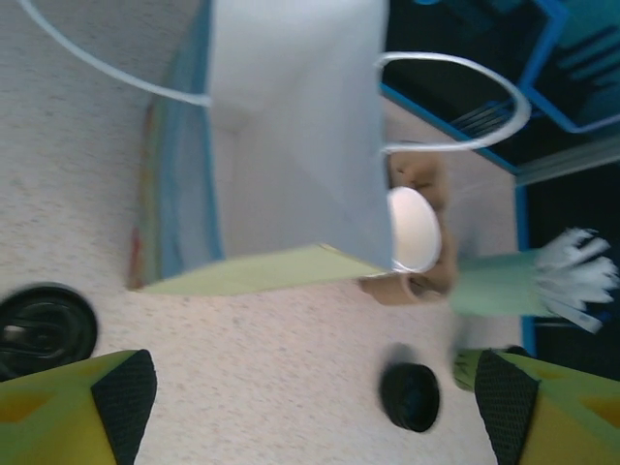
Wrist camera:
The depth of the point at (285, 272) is 25 centimeters.
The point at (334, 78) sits 30 centimeters from the camera.
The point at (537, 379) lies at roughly 7 centimeters from the camera.
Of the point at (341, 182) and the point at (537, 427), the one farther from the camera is the point at (341, 182).
